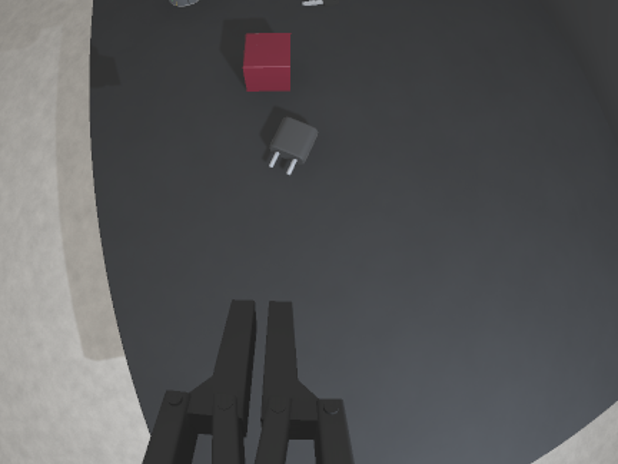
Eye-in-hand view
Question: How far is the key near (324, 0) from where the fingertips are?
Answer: About 0.427m.

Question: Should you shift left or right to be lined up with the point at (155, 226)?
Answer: Left.

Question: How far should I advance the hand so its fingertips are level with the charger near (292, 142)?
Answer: About 0.235m.

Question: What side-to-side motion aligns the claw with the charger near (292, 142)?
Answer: Right: 0.009m.

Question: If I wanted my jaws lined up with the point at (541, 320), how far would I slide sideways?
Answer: Right: 0.302m.

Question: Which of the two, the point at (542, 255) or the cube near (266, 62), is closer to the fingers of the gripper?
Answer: The cube near (266, 62).

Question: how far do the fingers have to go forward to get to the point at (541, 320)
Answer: About 0.122m.

